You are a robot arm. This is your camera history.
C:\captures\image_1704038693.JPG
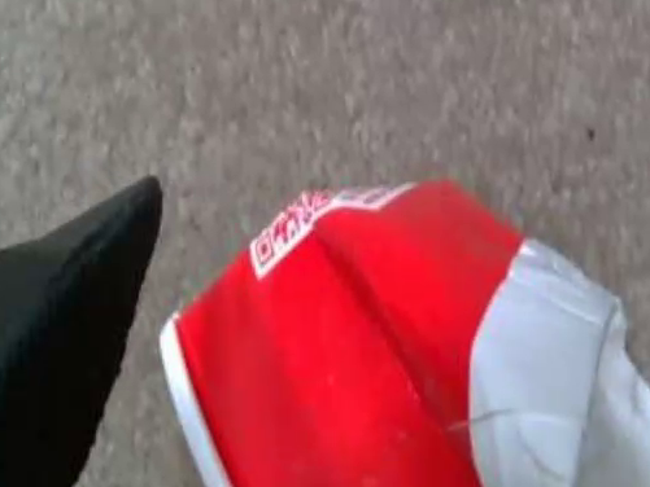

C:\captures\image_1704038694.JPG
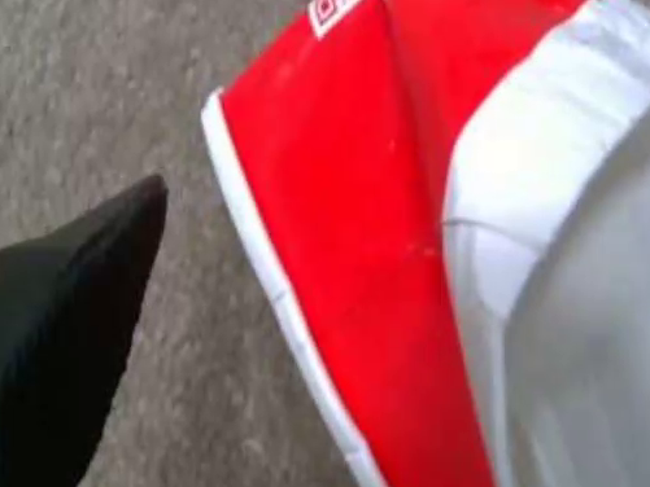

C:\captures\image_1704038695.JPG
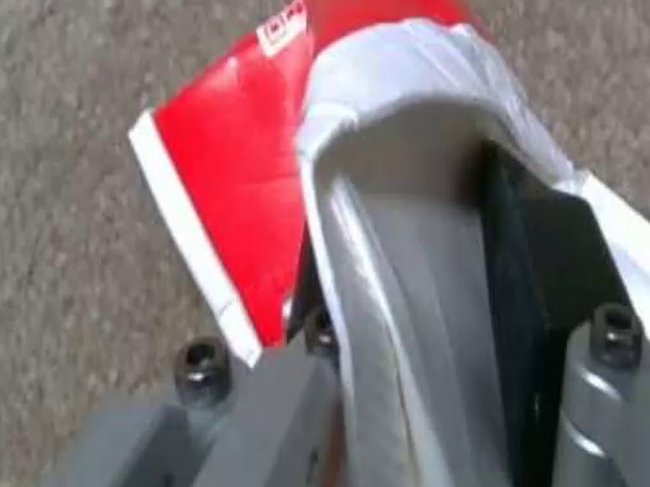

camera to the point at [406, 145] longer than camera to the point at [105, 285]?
No.
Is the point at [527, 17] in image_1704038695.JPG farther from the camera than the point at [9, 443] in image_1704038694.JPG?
Yes.
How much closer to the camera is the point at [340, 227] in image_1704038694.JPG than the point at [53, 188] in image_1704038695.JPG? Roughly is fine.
41 mm.
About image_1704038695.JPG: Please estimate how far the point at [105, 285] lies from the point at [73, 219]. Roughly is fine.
16 mm.
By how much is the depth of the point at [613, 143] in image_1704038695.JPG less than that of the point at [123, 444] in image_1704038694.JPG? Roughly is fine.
24 mm.
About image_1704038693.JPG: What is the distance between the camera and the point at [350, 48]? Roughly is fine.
186 mm.
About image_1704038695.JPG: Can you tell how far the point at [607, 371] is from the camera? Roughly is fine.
84 mm.
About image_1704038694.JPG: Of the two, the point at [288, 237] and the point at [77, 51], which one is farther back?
The point at [77, 51].
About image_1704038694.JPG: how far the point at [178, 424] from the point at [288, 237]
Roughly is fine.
63 mm.
